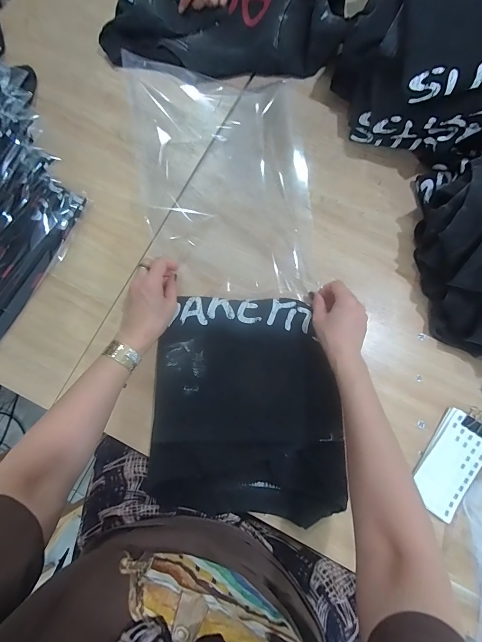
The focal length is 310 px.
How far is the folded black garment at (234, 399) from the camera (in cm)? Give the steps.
Endpoints: (246, 300), (246, 512)
True size ≈ 30.9 cm
Apparent size = 512 - 300 = 212 px
Distance from the camera = focal length * true size / apparent size = 310 * 30.9 / 212 = 45.2 cm
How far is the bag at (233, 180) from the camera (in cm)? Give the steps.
Endpoints: (221, 81), (221, 296)
True size ≈ 34.6 cm
Apparent size = 296 - 81 = 215 px
Distance from the camera = focal length * true size / apparent size = 310 * 34.6 / 215 = 49.9 cm
